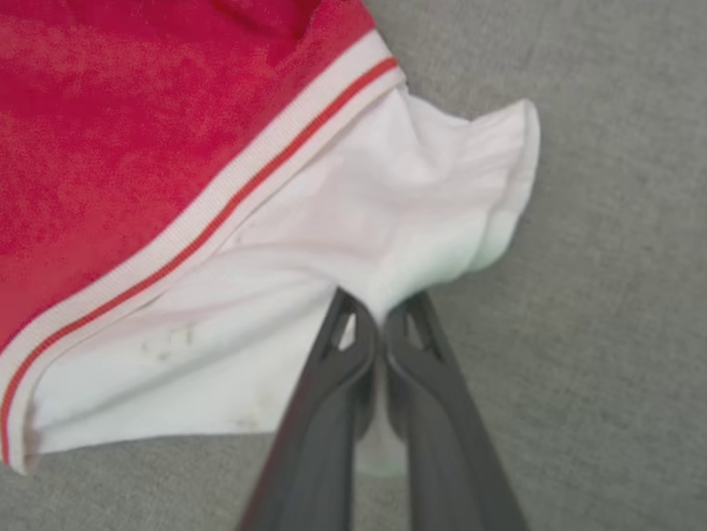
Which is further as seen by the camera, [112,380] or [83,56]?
[83,56]

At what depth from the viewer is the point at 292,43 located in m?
0.167

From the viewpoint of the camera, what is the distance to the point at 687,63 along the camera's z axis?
16.0 centimetres

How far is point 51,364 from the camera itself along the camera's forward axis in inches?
5.82

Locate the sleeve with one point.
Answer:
(356, 225)

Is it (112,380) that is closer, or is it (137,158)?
(112,380)

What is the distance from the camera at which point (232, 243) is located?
155 millimetres

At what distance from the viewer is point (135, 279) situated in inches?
6.13

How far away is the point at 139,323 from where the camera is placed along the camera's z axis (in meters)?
0.146

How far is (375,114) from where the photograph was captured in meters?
0.155

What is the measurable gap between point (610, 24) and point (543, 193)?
0.062m

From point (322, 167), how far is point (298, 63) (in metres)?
0.034

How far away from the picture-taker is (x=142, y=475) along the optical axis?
0.158 m

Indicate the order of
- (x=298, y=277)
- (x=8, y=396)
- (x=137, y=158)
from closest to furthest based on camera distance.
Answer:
1. (x=298, y=277)
2. (x=8, y=396)
3. (x=137, y=158)

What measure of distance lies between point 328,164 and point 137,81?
7.1cm

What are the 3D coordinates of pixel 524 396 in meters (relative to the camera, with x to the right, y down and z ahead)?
(0.049, 0.037, 0.148)

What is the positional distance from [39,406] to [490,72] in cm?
16.4

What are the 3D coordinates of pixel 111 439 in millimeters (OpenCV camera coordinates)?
(-69, 50, 154)
